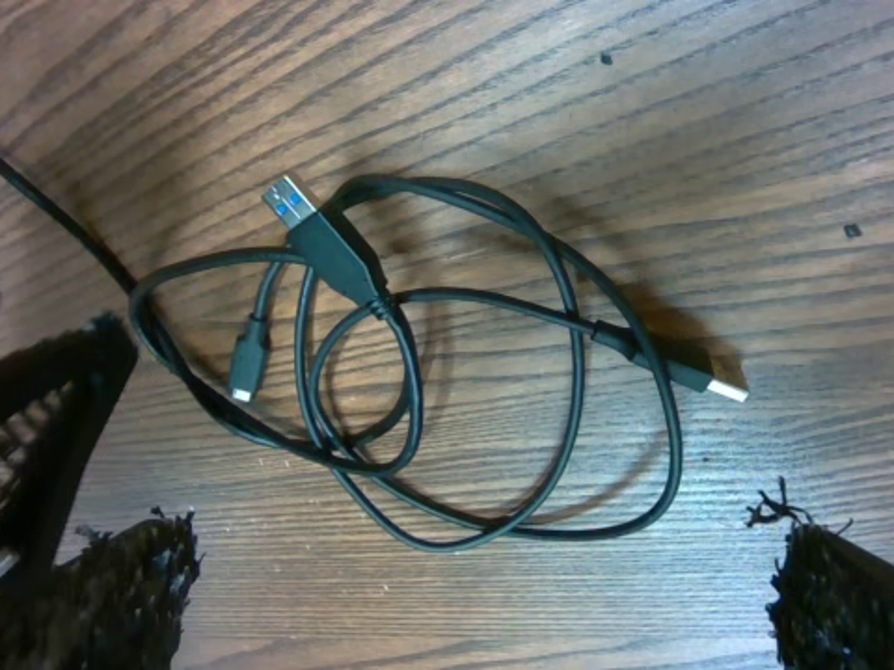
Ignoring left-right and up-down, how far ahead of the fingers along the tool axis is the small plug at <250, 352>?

133 millimeters.

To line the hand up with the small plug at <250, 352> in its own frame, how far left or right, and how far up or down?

Left by 93 millimeters, down by 31 millimeters.

